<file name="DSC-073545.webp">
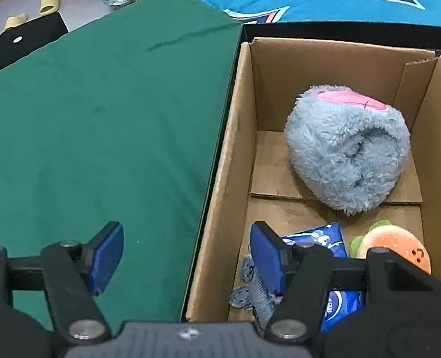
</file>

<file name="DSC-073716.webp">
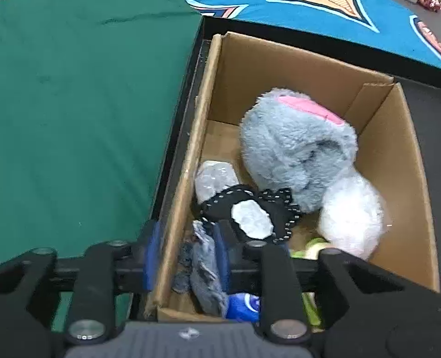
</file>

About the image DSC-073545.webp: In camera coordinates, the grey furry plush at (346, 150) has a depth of 21 centimetres.
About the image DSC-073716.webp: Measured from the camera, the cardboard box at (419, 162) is 21 centimetres away.
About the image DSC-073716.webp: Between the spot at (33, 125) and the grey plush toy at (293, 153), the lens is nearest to the grey plush toy at (293, 153).
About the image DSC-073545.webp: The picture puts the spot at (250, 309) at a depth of 22 centimetres.
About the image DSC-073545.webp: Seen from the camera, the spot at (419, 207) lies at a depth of 24 centimetres.
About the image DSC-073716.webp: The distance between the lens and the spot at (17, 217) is 25 centimetres.
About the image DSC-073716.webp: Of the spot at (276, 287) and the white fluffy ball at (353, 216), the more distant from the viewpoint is the white fluffy ball at (353, 216).
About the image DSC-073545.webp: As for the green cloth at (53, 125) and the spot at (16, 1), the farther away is the spot at (16, 1).
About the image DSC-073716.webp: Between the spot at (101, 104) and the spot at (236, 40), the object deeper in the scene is the spot at (101, 104).
